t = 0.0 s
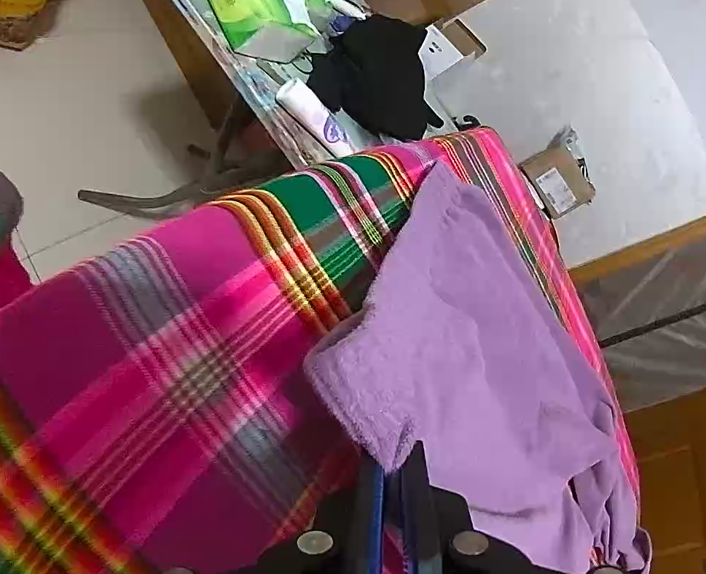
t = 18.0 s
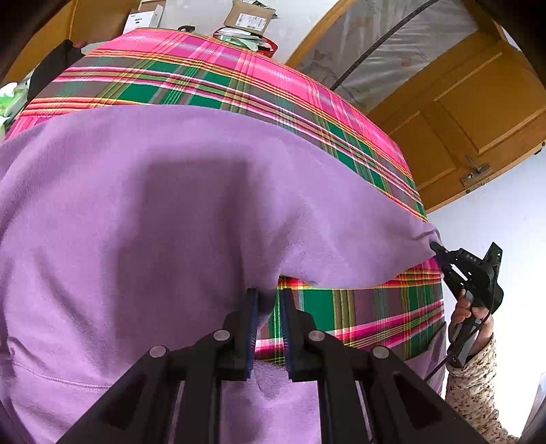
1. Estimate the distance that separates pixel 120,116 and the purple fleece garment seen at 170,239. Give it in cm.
11.9
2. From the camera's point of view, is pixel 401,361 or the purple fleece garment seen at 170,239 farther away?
purple fleece garment seen at 170,239
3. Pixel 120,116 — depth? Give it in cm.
11.8
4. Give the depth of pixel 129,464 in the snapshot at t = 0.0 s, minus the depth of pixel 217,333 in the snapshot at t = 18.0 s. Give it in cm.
3.2
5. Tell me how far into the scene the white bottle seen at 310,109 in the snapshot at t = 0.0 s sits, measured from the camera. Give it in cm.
44.8
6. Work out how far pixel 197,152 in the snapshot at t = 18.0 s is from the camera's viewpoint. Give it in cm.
15.3
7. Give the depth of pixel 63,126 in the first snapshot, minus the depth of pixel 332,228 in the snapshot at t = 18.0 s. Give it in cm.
62.2
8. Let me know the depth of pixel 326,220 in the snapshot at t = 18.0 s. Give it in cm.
20.3
